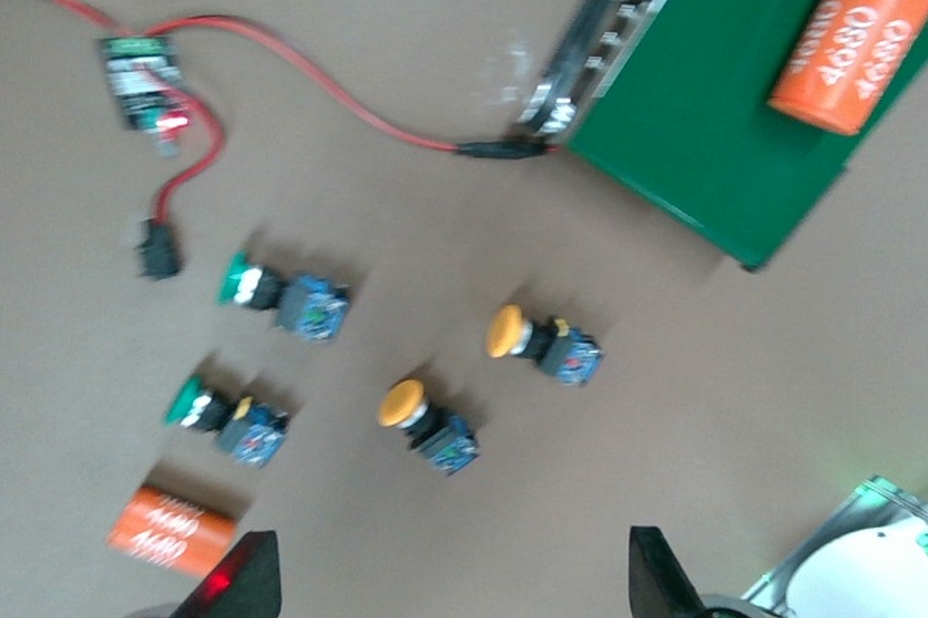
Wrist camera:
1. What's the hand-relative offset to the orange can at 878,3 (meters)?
0.193 m to the right; 0.202 m up; 0.137 m forward
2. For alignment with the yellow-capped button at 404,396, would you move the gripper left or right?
Left
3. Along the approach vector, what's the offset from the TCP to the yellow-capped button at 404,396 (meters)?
Approx. 0.275 m
